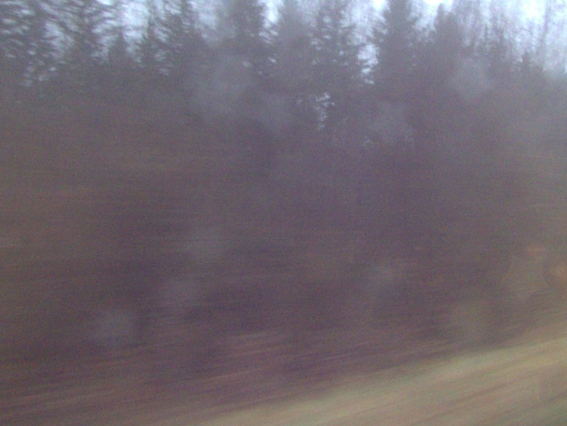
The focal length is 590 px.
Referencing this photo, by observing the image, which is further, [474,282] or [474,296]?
[474,296]

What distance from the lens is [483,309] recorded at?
1250 centimetres

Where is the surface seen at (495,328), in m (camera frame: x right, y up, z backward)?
(4.48, -2.34, -12.13)

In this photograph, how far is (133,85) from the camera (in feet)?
26.4

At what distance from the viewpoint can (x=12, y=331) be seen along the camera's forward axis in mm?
8015

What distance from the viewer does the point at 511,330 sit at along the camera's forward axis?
11629 mm

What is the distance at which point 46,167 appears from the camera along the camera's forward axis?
6.92 meters

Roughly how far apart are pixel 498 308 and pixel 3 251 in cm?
968

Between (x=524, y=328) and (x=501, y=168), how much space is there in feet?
11.5

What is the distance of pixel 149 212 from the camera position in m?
8.14

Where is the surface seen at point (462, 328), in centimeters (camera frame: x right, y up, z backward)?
(389, -241, -1247)

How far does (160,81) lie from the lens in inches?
274

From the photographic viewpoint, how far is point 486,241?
11851 mm

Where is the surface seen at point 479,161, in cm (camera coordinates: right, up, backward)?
(347, 87, -1021)

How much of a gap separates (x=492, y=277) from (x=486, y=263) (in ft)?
1.98

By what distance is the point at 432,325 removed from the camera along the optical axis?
11.3 meters

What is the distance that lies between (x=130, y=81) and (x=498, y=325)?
29.4ft

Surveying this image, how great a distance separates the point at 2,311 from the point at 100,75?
2.69m

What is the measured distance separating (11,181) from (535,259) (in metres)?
10.7
